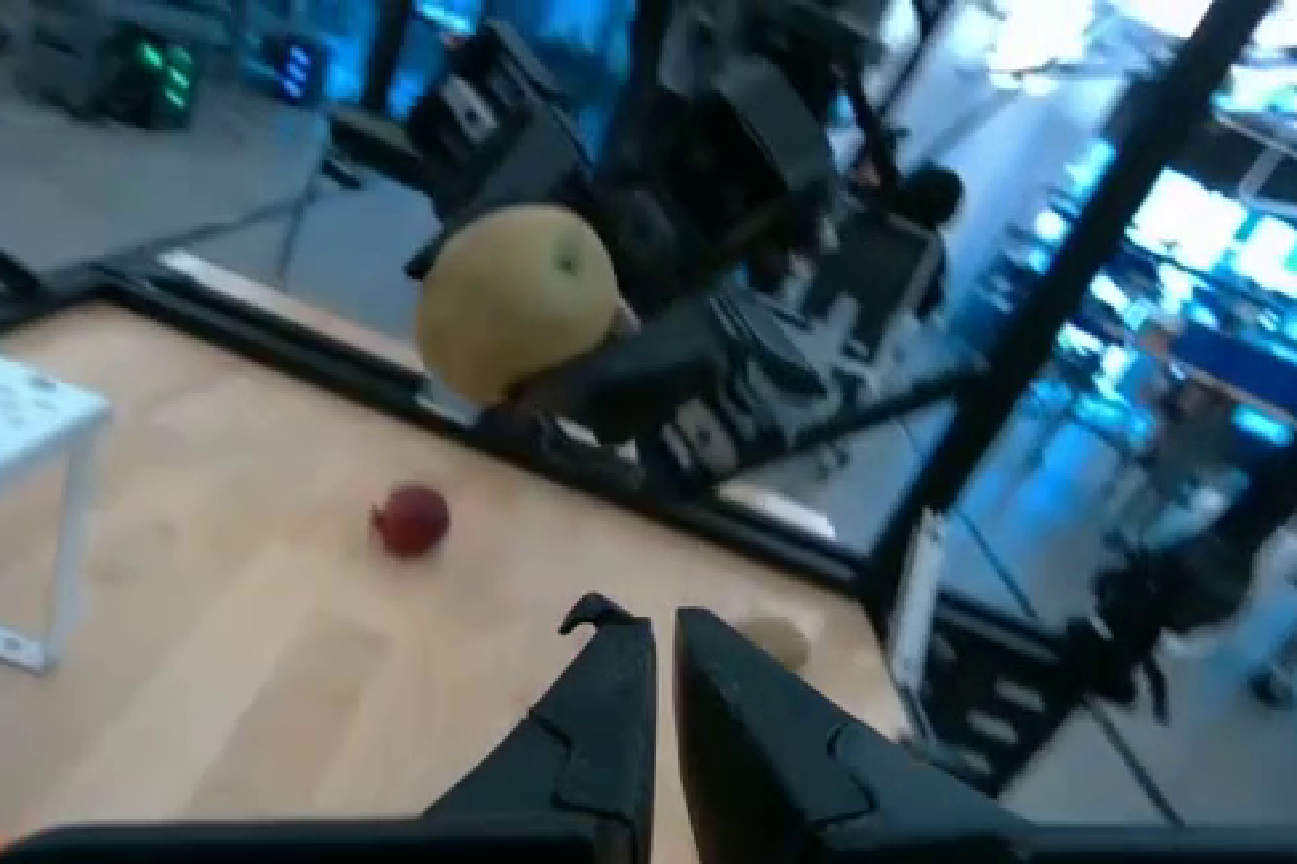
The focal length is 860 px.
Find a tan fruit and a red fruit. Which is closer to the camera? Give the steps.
Tan fruit: at (522, 309), depth: about 22.9 cm
Red fruit: at (407, 519), depth: about 56.2 cm
Compare the depths: 22.9 < 56.2
Closer: tan fruit
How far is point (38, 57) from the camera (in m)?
4.046
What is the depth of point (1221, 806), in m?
2.563
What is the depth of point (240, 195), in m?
4.083
